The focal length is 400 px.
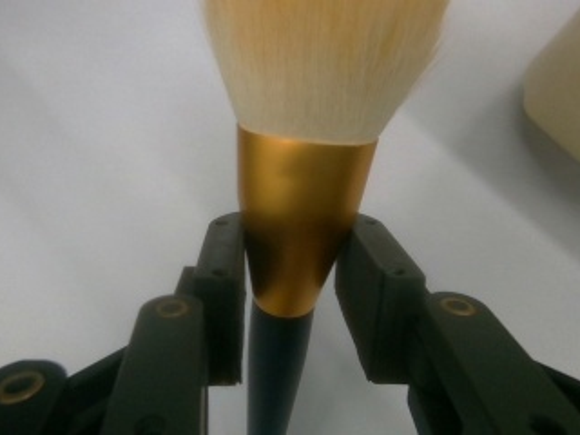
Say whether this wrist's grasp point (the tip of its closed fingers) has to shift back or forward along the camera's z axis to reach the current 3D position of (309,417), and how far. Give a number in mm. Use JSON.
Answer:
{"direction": "forward", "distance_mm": 53}

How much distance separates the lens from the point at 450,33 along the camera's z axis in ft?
0.605

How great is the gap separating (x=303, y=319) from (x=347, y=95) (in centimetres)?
5.4

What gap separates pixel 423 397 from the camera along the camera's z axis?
70mm

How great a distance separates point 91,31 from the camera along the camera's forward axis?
0.659ft

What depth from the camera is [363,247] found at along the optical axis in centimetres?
8.2

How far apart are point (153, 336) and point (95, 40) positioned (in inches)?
7.80

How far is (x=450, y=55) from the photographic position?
18.3 cm

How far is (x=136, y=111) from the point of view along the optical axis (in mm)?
192

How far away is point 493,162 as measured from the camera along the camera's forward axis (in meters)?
0.175

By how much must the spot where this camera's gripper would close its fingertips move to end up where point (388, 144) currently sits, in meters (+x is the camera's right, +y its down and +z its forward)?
(0.044, -0.039, 0.067)

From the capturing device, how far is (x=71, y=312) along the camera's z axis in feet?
0.592

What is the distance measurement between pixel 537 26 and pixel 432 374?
18.0 cm

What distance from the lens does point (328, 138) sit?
0.072m

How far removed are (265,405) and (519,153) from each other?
0.478 feet

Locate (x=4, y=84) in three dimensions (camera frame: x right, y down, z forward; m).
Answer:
(-0.156, -0.073, 0.201)

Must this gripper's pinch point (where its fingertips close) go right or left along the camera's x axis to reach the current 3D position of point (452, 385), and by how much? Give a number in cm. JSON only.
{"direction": "right", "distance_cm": 2.4}

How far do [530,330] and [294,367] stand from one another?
0.370 feet

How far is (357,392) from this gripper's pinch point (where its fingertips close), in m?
0.090

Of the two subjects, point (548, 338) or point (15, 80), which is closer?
point (548, 338)

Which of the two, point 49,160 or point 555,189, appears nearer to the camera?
point 555,189

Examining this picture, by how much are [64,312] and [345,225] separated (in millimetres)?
160

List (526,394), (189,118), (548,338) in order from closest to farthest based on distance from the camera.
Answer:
(526,394) < (548,338) < (189,118)

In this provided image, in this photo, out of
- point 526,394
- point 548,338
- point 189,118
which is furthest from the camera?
point 189,118

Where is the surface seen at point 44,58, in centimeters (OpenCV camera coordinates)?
(-13.3, -8.6, 20.1)

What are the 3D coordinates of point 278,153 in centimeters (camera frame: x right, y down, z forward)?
(-0.2, -1.2, 7.1)

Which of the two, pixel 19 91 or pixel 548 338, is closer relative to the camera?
pixel 548 338
